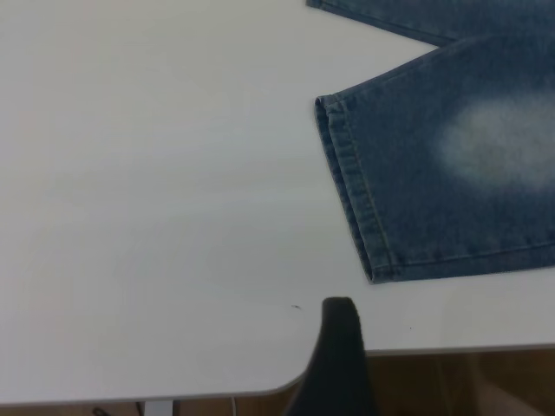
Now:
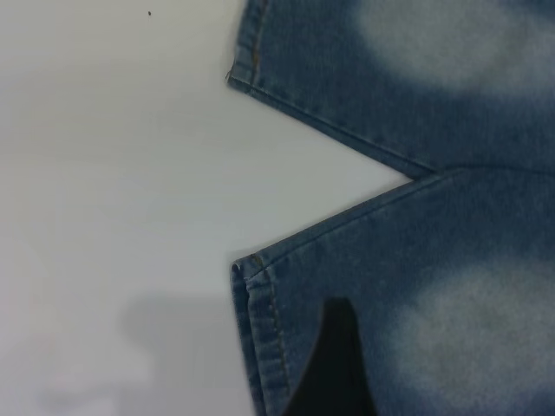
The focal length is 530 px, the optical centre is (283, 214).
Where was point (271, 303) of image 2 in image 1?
[345, 124]
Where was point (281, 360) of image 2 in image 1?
[355, 157]
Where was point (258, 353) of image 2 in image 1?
[338, 153]
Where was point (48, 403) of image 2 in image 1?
[207, 185]
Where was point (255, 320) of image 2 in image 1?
[334, 133]
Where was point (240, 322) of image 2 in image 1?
[325, 137]
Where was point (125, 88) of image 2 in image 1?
[243, 18]
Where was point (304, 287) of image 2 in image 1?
[366, 114]
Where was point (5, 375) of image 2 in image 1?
[180, 171]
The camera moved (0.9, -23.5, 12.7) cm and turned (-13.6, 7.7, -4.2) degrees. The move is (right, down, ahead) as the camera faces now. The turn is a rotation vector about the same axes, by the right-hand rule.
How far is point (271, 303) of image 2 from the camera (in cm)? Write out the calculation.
Match in image 1: (345, 124)
Lens distortion: small
Corrected for the turn = (345, 124) rotated by (13.6, -7.7, 4.2) degrees = (287, -10)
Disparity in y = -10 - 303 = -313 px
Pixels from centre = -10 - 214 = -224 px
Depth = (focal length * move down - pixels from centre * move ahead) / disparity = (530 * (-23.5) - (-224) * 12.7) / (-313) = (-12455 - (-2844.8)) / (-313) = -9610.2 / (-313) = 30.7 cm
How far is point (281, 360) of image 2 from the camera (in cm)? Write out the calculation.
Match in image 1: (355, 157)
Lens distortion: small
Corrected for the turn = (355, 157) rotated by (13.6, -7.7, 4.2) degrees = (294, 28)
Disparity in y = 28 - 360 = -332 px
Pixels from centre = 28 - 214 = -186 px
Depth = (focal length * move down - pixels from centre * move ahead) / disparity = (530 * (-23.5) - (-186) * 12.7) / (-332) = (-12455 - (-2362.2)) / (-332) = -10092.8 / (-332) = 30.4 cm
